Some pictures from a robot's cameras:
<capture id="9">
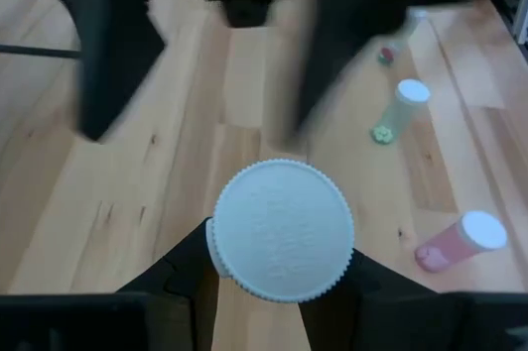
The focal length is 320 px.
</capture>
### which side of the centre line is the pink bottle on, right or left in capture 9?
Right

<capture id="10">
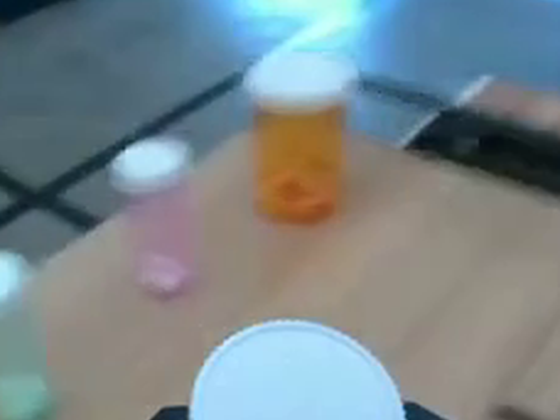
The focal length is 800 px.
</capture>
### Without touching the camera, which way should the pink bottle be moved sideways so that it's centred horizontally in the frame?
Right

